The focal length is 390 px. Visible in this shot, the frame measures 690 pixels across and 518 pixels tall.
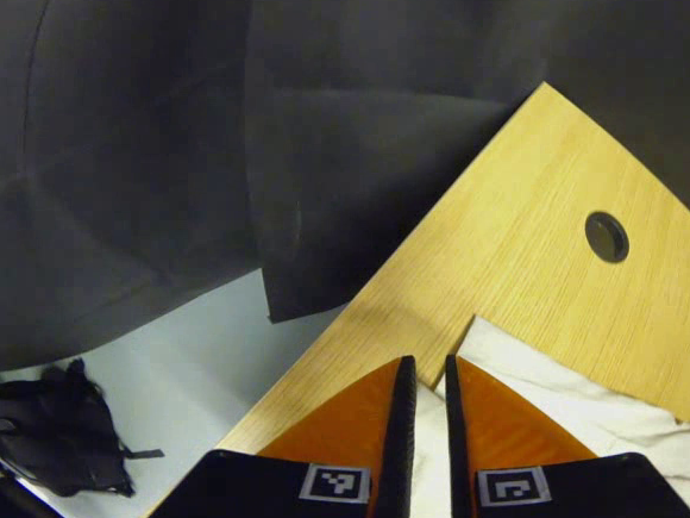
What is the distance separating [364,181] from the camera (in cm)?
49.5

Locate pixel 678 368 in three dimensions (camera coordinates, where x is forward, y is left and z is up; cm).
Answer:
(26.5, -32.4, -14.8)

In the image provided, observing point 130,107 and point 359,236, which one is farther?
point 359,236

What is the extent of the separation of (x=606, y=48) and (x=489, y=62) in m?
0.132

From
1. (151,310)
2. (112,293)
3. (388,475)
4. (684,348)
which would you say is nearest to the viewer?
(388,475)

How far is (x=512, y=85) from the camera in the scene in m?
0.367

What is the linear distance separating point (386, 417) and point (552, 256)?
9.79 inches

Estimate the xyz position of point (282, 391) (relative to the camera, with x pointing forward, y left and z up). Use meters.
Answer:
(0.216, 0.041, -0.090)

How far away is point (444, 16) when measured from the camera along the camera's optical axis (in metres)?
0.274

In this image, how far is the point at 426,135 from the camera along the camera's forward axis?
0.432 metres

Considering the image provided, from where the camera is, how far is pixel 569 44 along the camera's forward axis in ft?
0.955

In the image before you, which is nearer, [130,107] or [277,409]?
[277,409]

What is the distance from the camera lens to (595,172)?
1.070 ft

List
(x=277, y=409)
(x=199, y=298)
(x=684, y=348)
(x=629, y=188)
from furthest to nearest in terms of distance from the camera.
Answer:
(x=199, y=298) > (x=629, y=188) > (x=684, y=348) > (x=277, y=409)

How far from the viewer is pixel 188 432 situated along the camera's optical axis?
2.813ft

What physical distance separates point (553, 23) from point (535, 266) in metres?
0.284

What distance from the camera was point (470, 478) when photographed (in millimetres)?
69

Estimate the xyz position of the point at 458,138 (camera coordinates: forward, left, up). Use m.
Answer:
(0.450, -0.143, 0.175)

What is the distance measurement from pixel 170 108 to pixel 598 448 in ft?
1.640

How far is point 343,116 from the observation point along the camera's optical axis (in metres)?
0.381

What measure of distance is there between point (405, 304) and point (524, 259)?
0.359 feet

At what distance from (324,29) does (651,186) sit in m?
0.418

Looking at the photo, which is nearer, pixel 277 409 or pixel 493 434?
pixel 493 434
